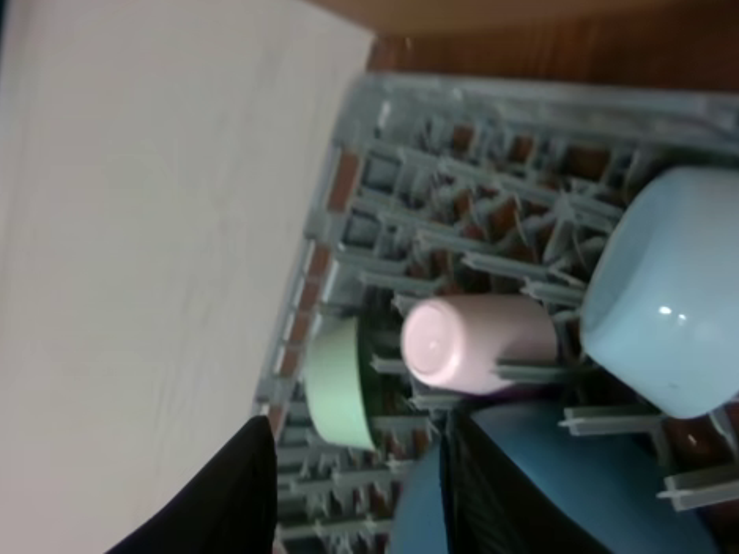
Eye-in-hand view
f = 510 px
- In an upside-down mirrored copy of this picture, flipped only top to bottom, which half holds the light-blue bowl at pixel 701,287: left or right?
- Right.
- If the robot grabbed at the view's centre and missed the grey lattice dishwasher rack at pixel 481,192, which way should the next attempt move, right or left?
- Right.
